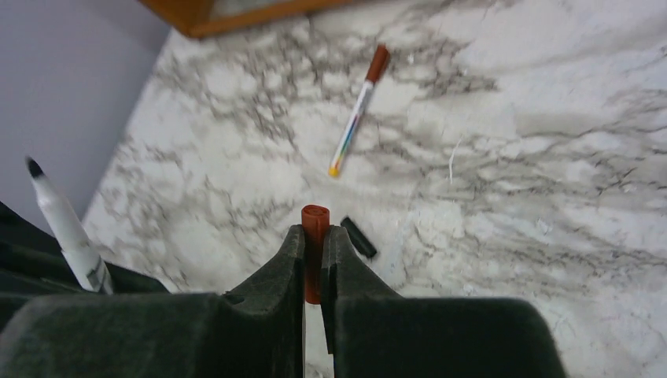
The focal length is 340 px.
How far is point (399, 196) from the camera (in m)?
0.297
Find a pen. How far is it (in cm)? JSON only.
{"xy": [86, 264], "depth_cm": 13.1}
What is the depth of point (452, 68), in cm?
30.6
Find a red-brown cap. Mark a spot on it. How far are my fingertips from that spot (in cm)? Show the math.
Where the fingertips would meet: at (320, 233), depth ≈ 14.9 cm
Red-brown cap: at (381, 58), depth ≈ 33.6 cm
Ahead = object depth - fingertip depth = 33.6 - 14.9 = 18.7 cm
Right of the fingertips ≈ 5.1 cm
Down from the fingertips ≈ -14.9 cm
Straight-line distance = √(ahead² + right² + down²) = √(18.7² + 5.1² + (-14.9)²) = 24.4 cm
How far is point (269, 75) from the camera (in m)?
0.424
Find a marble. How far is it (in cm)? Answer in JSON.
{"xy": [520, 96], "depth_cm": 27.0}
